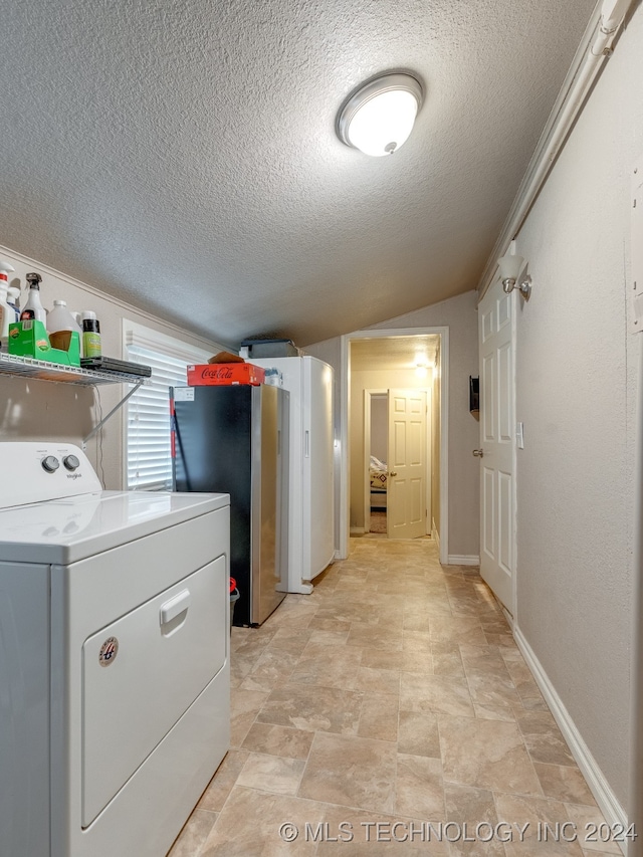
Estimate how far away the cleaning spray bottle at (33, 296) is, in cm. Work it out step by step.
Edges: (33, 272), (33, 320)
True size ≈ 16.9 cm
Size in the image = 320 - 272 = 48 px
Focal length ≈ 410 px
Distance from the camera = focal length · true size / size in the image = 410 · 16.9 / 48 = 144.4 cm
